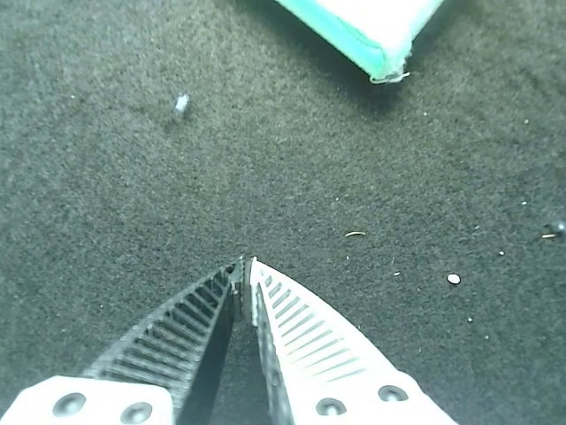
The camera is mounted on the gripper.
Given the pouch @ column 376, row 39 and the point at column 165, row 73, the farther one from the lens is the point at column 165, row 73.
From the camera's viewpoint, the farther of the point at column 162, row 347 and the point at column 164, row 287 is the point at column 164, row 287.
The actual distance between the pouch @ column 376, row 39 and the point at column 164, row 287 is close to 132 mm.
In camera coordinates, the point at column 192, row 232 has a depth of 174 mm.
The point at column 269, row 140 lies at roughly 175 mm from the camera.
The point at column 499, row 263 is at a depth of 161 mm.
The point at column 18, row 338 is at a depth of 177 mm.
